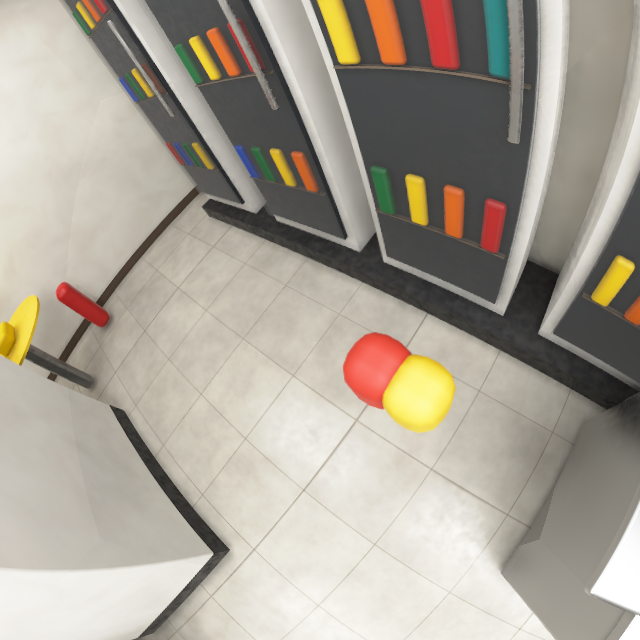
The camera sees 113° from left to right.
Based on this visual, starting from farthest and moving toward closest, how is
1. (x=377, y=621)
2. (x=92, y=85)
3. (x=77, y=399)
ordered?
(x=92, y=85) → (x=77, y=399) → (x=377, y=621)

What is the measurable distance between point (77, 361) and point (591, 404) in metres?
3.55

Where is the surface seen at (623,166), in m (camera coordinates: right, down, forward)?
(0.683, -0.346, 0.442)

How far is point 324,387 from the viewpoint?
60.10 inches

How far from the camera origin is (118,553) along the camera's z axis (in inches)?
29.28

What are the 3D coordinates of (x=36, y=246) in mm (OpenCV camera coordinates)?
(-2194, -569, 1793)

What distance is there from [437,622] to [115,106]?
3.67m

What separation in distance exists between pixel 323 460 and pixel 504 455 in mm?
793

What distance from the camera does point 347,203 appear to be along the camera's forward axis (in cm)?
141.4

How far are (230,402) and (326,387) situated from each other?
1.747ft

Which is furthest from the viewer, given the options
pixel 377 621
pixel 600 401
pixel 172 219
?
pixel 172 219

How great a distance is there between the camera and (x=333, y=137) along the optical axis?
1146mm

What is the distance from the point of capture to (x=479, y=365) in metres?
1.34

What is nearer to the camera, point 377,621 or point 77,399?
point 377,621

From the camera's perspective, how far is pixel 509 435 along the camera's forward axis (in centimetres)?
115.4

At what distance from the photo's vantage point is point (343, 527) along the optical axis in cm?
118.9

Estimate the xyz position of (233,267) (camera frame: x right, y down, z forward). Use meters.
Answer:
(-0.582, -0.353, 2.114)

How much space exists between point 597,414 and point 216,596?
1927 mm

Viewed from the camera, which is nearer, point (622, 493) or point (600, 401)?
point (622, 493)

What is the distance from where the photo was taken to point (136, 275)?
249.7 cm

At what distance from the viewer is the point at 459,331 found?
1.44 m

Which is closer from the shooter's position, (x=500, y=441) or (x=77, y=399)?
(x=500, y=441)

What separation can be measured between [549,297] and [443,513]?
106.3 cm
